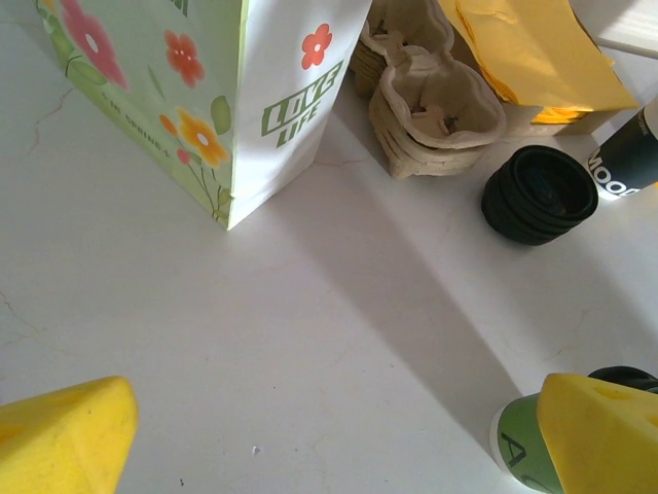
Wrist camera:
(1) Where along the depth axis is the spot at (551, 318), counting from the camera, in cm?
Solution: Approximately 39.0 cm.
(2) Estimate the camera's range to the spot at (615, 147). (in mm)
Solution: Approximately 449 mm.
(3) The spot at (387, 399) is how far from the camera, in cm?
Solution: Approximately 31.5 cm.
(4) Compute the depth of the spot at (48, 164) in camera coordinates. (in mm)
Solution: Approximately 321 mm.
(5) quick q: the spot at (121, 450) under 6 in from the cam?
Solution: Yes.
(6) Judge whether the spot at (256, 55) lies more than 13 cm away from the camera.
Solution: Yes.
